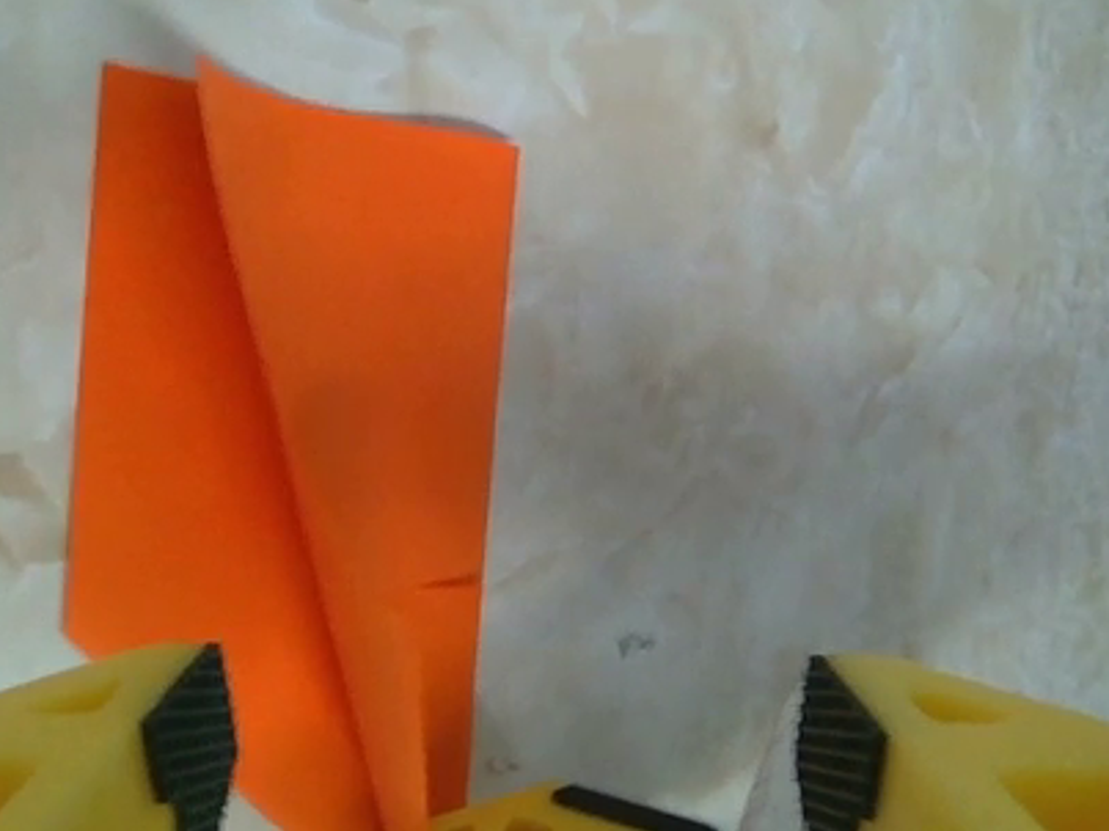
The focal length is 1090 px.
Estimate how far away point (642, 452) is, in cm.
29.4
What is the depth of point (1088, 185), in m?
0.515
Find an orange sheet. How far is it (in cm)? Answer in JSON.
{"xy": [295, 271], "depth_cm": 21.5}
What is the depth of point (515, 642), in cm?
26.5
